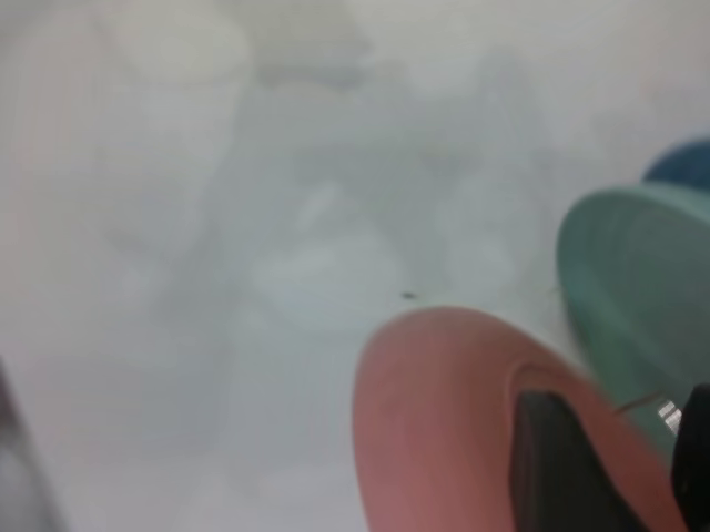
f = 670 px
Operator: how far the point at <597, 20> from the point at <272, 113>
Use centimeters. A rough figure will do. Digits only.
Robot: 22
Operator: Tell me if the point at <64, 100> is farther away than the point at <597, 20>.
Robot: Yes
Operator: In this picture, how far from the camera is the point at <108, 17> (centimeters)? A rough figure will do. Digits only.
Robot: 53
